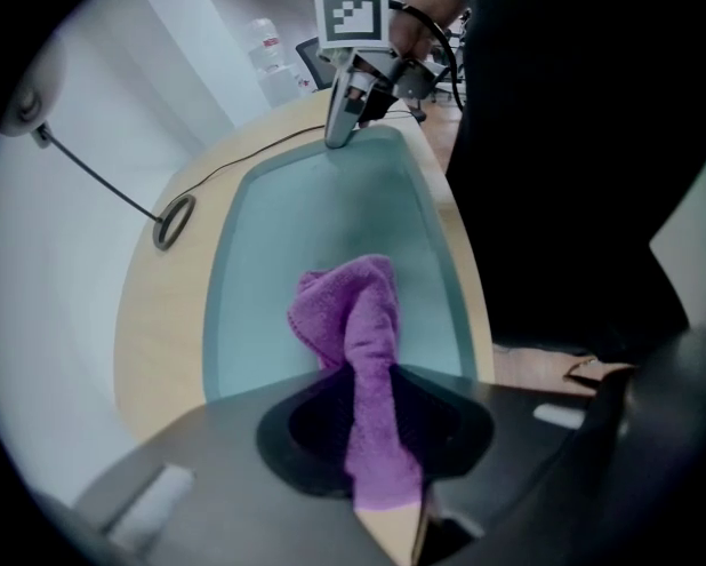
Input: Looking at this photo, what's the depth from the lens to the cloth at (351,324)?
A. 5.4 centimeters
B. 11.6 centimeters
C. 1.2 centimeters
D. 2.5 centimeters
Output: B
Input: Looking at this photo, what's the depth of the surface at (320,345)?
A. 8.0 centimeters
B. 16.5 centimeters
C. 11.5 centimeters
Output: C
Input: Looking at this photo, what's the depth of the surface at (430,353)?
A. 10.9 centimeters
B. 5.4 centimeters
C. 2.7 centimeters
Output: A
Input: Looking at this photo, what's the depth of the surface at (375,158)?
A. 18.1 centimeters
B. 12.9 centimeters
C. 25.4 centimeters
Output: A
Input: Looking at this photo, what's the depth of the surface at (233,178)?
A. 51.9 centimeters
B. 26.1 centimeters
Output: B
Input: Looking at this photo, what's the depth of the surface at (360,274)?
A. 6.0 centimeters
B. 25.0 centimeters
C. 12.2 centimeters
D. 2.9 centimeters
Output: C
